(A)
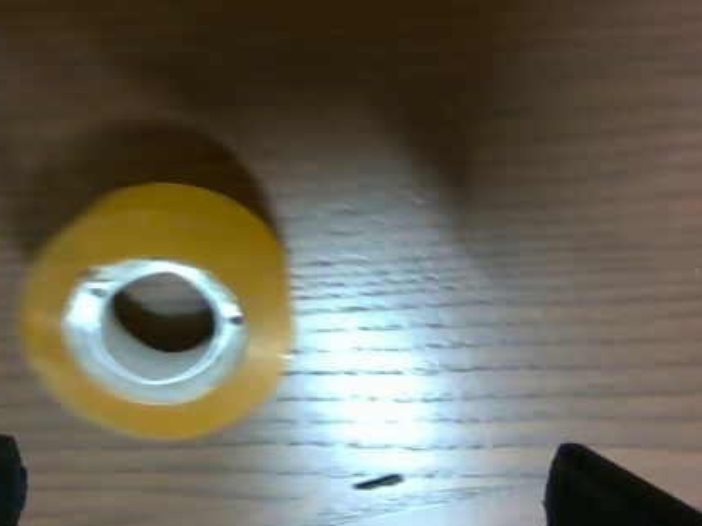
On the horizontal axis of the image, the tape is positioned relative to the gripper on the left.
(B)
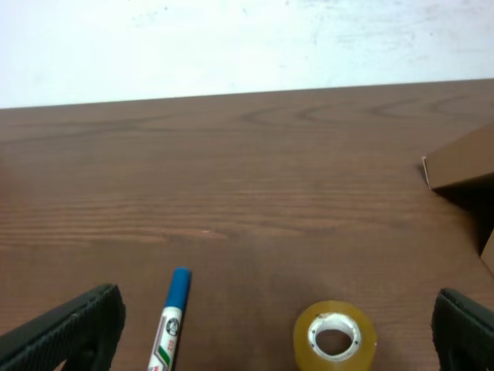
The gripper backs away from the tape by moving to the left.
